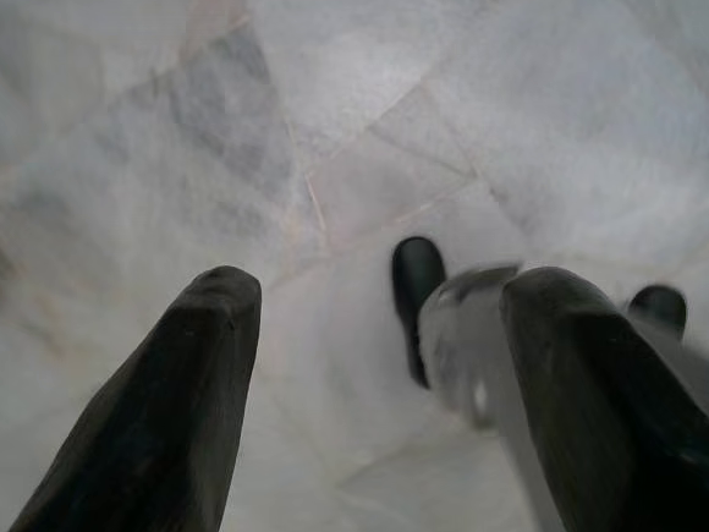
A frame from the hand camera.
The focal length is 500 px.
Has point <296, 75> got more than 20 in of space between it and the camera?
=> yes
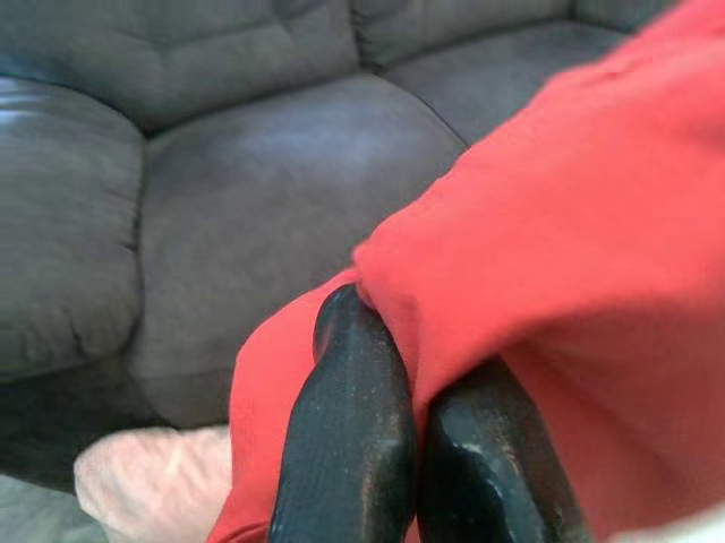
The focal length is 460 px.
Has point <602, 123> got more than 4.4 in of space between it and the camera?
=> no
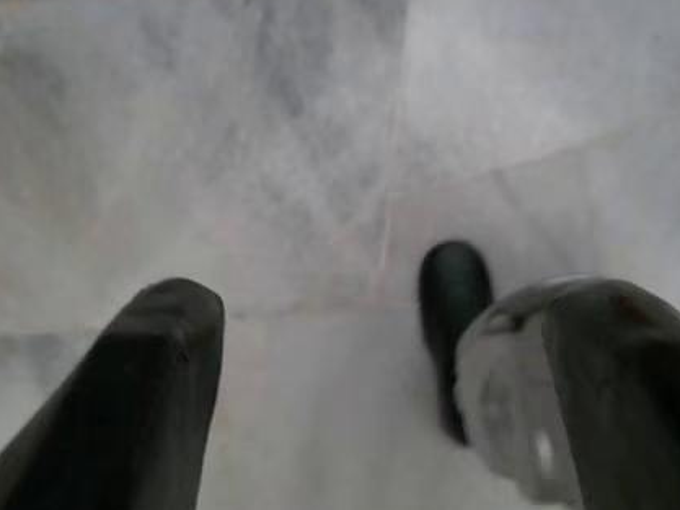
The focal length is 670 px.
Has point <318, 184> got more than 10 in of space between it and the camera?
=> yes
